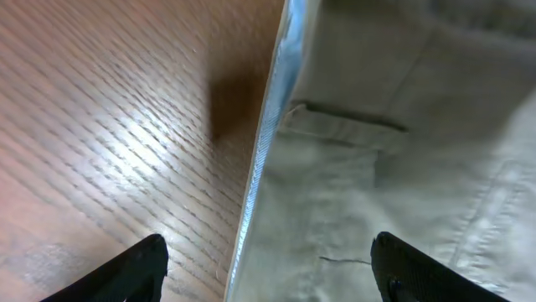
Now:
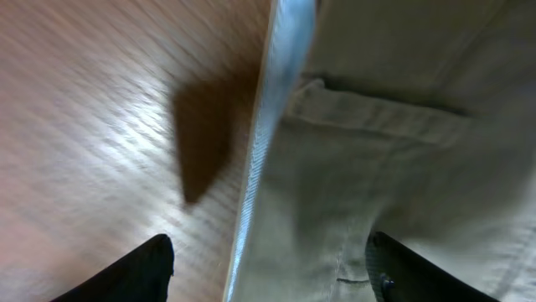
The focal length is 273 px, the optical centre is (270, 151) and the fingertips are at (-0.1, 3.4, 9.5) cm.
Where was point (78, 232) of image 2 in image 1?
[115, 219]
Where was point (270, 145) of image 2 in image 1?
[269, 150]
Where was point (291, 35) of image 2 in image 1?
[286, 72]
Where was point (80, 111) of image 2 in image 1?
[130, 123]
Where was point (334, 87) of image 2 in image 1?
[313, 109]
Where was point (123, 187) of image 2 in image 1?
[156, 182]
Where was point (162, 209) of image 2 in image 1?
[183, 201]
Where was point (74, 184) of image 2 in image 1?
[118, 180]
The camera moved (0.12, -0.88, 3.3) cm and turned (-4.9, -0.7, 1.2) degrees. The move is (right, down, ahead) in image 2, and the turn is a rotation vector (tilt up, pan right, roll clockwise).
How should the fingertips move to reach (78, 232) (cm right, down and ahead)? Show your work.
Same point in image 1: (115, 219)
Lens distortion: small
With the camera's turn undone = (115, 219) rotated by (4.9, 0.7, -1.2) degrees = (123, 197)
Disparity in x = 123 − 78 = 45 px
Pixels from centre = 123 − 270 = -147 px
Depth = (focal length × move right − pixels from centre × move ahead) / disparity = (273 × 0.12 − (-147) × 3.3) / 45 = (32.76 − (-485.1)) / 45 = 517.86 / 45 = 11.5 cm
Right of the camera = (x − centre x) × depth / focal length = (78 − 270) × 11.5 / 273 = -8.1 cm
Down from the camera = (y − centre y) × depth / focal length = (232 − 151) × 11.5 / 273 = 3.4 cm
From the fingertips = (right, down, depth) − fingertips = (-8.1, 3.4, 11.5) − (-0.1, 3.4, 9.5) = (-8.0, 0.0, 2.0) cm
Between the fingers? no
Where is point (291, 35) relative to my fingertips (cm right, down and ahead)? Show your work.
Same point in image 1: (286, 72)
Lens distortion: small
With the camera's turn undone = (286, 72) rotated by (4.9, 0.7, -1.2) degrees = (288, 46)
Disparity in y = 46 − 35 = 11 px
Pixels from centre = 46 − 151 = -105 px
Depth = (focal length × move down − pixels from centre × move ahead) / disparity = (273 × (-0.88) − (-105) × 3.3) / 11 = (-240.24 − (-346.5)) / 11 = 106.26 / 11 = 9.7 cm
Right of the camera = (x − centre x) × depth / focal length = (291 − 270) × 9.7 / 273 = 0.7 cm
Down from the camera = (y − centre y) × depth / focal length = (35 − 151) × 9.7 / 273 = -4.1 cm
From the fingertips = (right, down, depth) − fingertips = (0.7, -4.1, 9.7) − (-0.1, 3.4, 9.5) = (0.8, -7.5, 0.2) cm
Between the fingers? no
